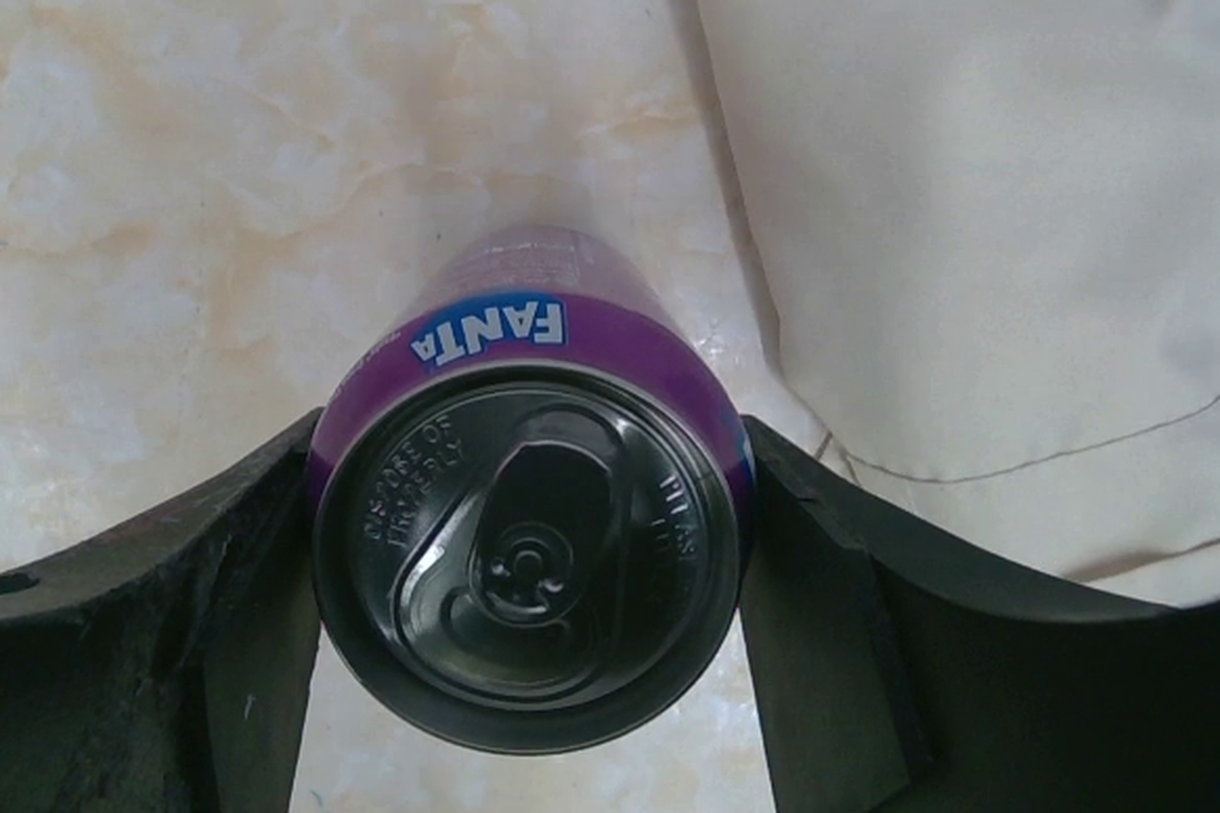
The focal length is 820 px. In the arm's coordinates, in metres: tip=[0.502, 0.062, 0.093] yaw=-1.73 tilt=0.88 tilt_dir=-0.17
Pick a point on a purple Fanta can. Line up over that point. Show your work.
Purple Fanta can: pixel (531, 531)
Where the gripper would land: (541, 428)
Offset right in the picture ≈ -0.002 m
Offset up in the picture ≈ -0.007 m
Picture right, in the arm's axes = (cos(yaw), sin(yaw)) = (cos(-1.73), sin(-1.73)) = (-0.159, -0.987)
Picture up, in the arm's axes = (-sin(yaw), cos(yaw)) = (0.987, -0.159)
Move = offset right × picture right + offset up × picture up = -0.002 × (-0.159, -0.987) + (-0.007) × (0.987, -0.159) = (-0.007, 0.003) m
New position = tip + move = (0.502, 0.062) + (-0.007, 0.003) = (0.495, 0.065) m
Length of the move = √((-0.007)² + 0.003²) = 0.008 m
Lined up before moving (within 0.02 m)? 0.008 < 0.02, so yes
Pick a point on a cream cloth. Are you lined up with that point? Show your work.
Cream cloth: pixel (982, 122)
Where the gripper would land: (541, 428)
Offset right in the picture ≈ 0.092 m
Offset up in the picture ≈ 0.062 m
Picture right, in the arm's axes = (cos(yaw), sin(yaw)) = (cos(-1.73), sin(-1.73)) = (-0.159, -0.987)
Picture up, in the arm's axes = (-sin(yaw), cos(yaw)) = (0.987, -0.159)
Move = offset right × picture right + offset up × picture up = 0.092 × (-0.159, -0.987) + 0.062 × (0.987, -0.159) = (0.047, -0.101) m
New position = tip + move = (0.502, 0.062) + (0.047, -0.101) = (0.549, -0.039) m
Length of the move = √(0.047² + (-0.101)²) = 0.111 m
Lined up (within 0.02 m)? 0.111 ≥ 0.02, so no
